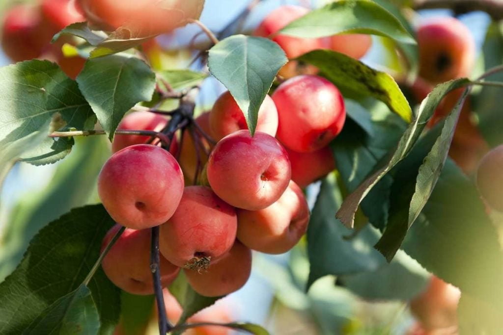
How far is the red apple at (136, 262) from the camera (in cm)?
78.8
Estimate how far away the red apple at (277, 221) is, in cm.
78.7
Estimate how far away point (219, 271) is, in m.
0.796
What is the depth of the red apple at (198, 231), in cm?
76.6
